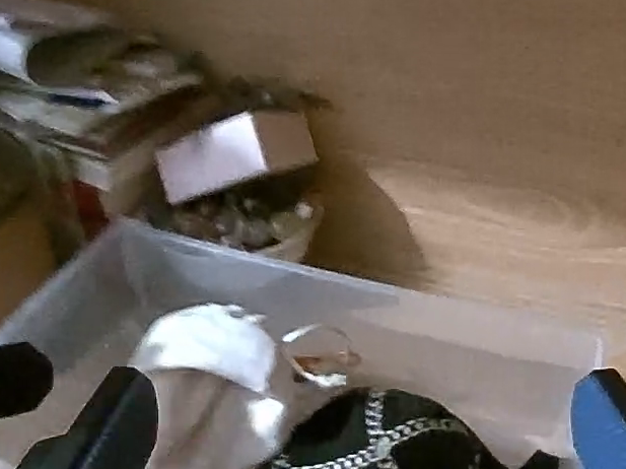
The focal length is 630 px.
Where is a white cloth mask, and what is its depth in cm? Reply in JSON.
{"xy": [217, 400], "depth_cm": 24.3}
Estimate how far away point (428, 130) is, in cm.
36.3
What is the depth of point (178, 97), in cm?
35.9
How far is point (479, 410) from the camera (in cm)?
29.9
